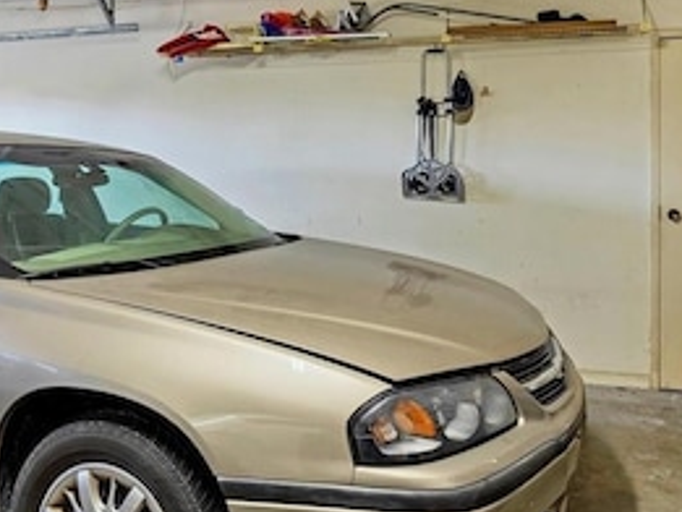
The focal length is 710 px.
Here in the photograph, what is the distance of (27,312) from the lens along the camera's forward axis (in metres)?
1.73

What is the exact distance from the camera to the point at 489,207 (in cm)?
429

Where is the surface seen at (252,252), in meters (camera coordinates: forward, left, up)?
(2.31, 0.28, 0.02)

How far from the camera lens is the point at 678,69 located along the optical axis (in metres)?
3.85

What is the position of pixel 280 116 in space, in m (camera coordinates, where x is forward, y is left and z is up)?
(4.75, 0.39, 0.95)

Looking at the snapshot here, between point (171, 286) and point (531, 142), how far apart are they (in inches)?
115

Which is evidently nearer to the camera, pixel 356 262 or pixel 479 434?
pixel 479 434

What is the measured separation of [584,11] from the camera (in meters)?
4.01

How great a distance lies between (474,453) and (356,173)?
3.25 meters

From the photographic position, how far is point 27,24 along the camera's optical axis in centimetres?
551

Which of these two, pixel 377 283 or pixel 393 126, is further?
pixel 393 126

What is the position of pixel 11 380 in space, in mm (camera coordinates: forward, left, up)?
(1713, 754, -282)

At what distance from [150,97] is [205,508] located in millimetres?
4088

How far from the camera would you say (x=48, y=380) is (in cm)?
167

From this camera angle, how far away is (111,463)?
167 cm

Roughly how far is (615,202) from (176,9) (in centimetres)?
329

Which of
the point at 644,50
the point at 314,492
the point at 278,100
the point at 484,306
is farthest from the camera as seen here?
the point at 278,100

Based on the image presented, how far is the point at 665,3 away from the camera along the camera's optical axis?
385 centimetres

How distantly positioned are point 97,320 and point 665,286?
3.35 meters

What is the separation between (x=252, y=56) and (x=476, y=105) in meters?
1.60

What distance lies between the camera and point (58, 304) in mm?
1725

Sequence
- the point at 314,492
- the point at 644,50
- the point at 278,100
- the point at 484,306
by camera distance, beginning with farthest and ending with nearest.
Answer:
the point at 278,100
the point at 644,50
the point at 484,306
the point at 314,492

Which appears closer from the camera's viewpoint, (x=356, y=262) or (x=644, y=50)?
(x=356, y=262)
